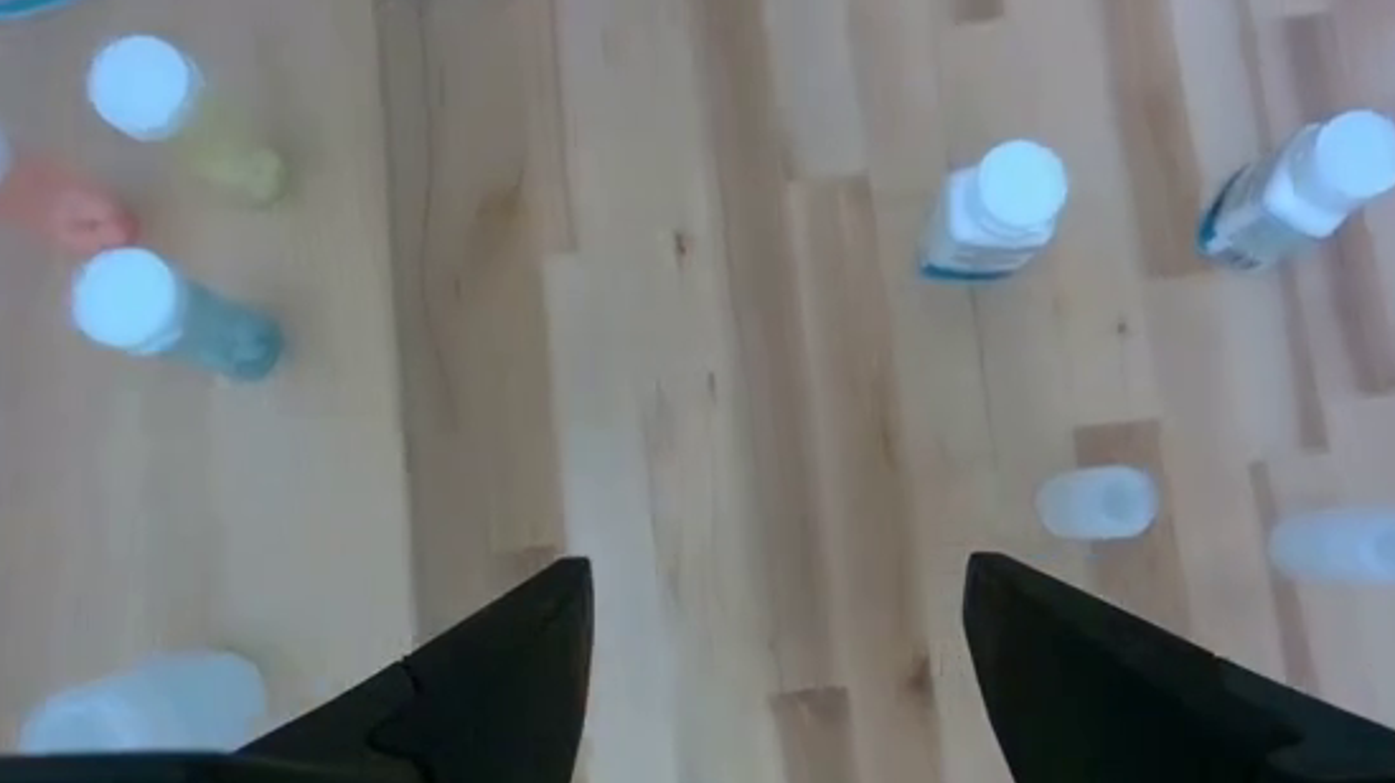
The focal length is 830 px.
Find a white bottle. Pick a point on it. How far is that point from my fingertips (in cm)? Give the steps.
Where the fingertips would meet: at (780, 595), depth ≈ 11.0 cm
White bottle: at (1292, 197), depth ≈ 37.2 cm
Ahead = object depth − fingertip depth = 37.2 − 11.0 = 26.2 cm
Right of the fingertips ≈ 25.8 cm
Down from the fingertips ≈ -13.5 cm
Distance = √(ahead² + right² + down²) = √(26.2² + 25.8² + (-13.5)²) = 39.2 cm
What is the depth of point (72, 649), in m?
0.261
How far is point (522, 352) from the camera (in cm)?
42.4
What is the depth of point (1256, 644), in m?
0.414
